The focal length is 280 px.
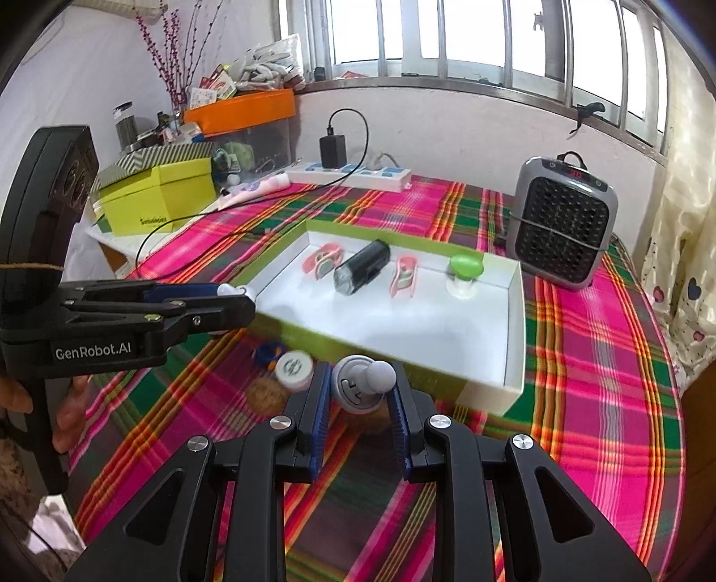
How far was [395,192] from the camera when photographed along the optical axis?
0.449m

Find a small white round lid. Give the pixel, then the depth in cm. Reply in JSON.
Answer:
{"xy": [293, 366], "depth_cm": 18.3}

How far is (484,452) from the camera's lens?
2.51 inches

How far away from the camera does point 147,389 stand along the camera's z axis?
0.186 meters

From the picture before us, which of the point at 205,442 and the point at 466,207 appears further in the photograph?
the point at 466,207

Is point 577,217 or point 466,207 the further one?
point 466,207

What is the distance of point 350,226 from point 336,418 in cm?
19.5

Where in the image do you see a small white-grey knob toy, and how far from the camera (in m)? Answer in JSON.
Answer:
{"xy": [365, 381], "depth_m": 0.097}

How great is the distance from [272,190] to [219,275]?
25.2 centimetres

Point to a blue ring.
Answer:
(268,352)

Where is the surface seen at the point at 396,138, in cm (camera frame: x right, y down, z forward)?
(9.3, -36.9, 54.8)

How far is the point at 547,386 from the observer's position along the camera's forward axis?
171mm

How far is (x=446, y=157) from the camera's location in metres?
0.526

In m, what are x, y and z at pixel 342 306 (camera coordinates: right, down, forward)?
(-0.012, 0.005, 0.248)

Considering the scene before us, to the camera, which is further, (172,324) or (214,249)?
(214,249)

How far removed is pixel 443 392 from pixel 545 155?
551mm

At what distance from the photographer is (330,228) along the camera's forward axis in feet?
0.985

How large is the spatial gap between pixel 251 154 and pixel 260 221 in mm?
274

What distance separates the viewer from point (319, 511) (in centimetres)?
12.5

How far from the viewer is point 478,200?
42.9cm
